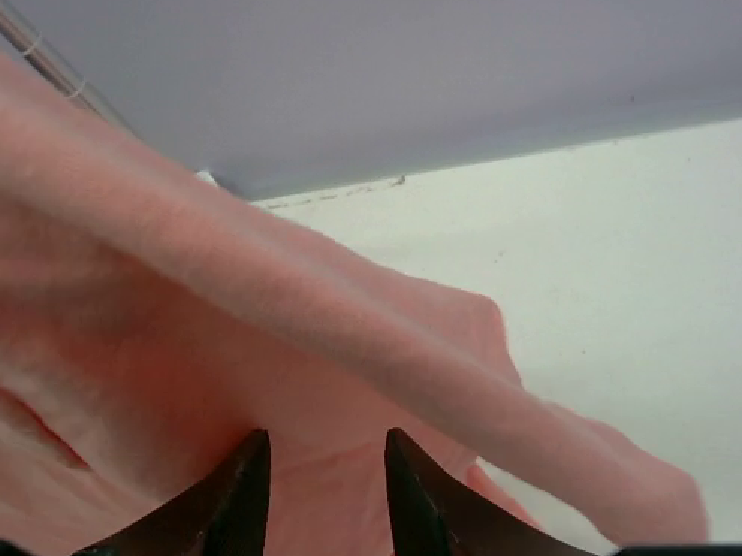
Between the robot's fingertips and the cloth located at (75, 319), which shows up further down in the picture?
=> the robot's fingertips
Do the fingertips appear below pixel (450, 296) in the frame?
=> yes
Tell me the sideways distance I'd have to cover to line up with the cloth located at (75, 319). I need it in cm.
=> 6 cm left
